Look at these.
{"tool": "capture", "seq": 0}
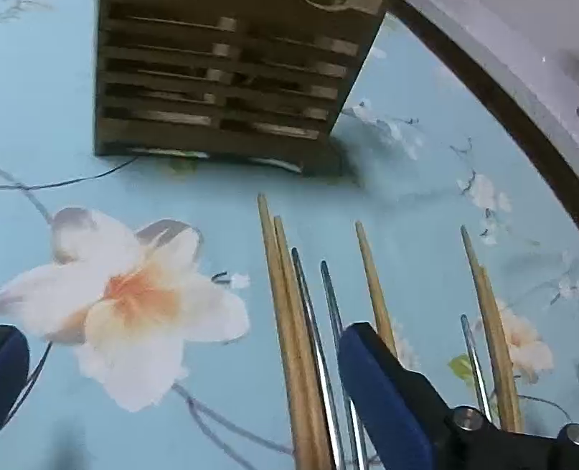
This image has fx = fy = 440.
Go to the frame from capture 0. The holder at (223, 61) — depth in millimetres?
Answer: 215 mm
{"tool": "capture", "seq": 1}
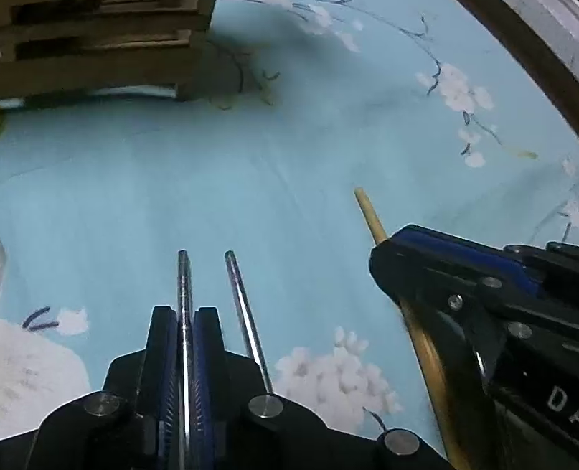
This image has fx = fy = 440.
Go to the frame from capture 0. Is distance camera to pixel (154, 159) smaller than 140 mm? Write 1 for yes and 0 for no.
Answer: 0
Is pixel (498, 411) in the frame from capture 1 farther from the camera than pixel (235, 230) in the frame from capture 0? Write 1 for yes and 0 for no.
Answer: 0
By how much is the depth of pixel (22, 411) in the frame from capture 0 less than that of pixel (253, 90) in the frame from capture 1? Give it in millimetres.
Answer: 48 mm
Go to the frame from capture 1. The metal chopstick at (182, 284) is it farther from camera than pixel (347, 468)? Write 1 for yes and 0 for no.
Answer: 1
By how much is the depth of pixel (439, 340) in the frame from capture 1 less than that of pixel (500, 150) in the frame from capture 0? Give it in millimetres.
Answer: 279 mm
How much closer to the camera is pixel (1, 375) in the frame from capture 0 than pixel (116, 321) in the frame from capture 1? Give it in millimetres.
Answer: 36 mm
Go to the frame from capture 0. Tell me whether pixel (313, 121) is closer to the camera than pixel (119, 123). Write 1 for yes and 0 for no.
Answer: 0
